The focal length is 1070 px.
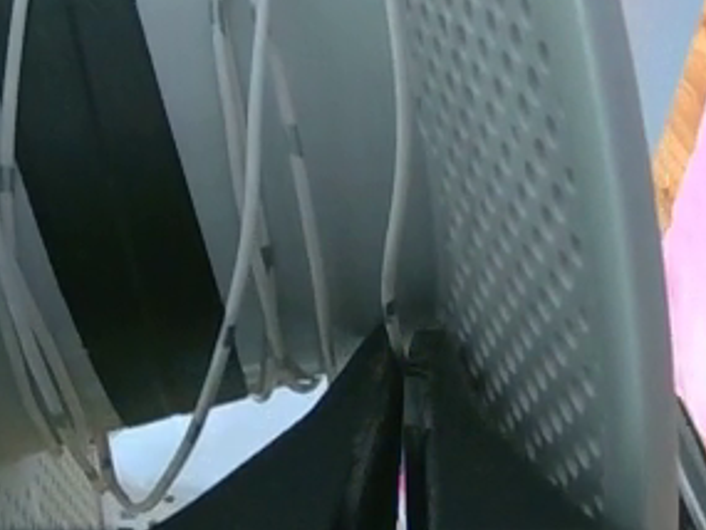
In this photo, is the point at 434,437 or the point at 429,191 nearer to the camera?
the point at 434,437

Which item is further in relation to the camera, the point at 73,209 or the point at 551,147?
the point at 73,209

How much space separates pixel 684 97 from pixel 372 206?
63.7 centimetres

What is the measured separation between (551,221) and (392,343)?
0.157 ft

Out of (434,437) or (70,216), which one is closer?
(434,437)

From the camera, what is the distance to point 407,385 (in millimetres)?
121

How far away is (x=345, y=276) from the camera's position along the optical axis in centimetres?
13.7

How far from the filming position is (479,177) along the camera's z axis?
0.109 metres

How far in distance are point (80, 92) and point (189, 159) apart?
0.58 inches

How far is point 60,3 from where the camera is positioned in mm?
130

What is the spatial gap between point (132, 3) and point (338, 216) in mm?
36

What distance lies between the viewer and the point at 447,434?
101 millimetres

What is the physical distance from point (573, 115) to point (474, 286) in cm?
4.4

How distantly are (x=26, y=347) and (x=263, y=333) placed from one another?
0.029 metres

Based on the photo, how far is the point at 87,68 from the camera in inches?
5.08

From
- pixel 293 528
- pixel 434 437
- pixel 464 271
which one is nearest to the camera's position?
pixel 293 528

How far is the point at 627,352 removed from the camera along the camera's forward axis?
0.081 meters

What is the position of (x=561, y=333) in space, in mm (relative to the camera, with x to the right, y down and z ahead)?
(19, 6, 95)

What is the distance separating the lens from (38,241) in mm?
129

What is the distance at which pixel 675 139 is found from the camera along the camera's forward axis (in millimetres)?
725

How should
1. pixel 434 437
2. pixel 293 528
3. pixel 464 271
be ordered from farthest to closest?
1. pixel 464 271
2. pixel 434 437
3. pixel 293 528

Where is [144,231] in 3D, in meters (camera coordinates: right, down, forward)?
(-0.025, -0.004, 0.131)

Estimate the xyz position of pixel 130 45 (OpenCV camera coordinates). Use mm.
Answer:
(-26, -26, 130)
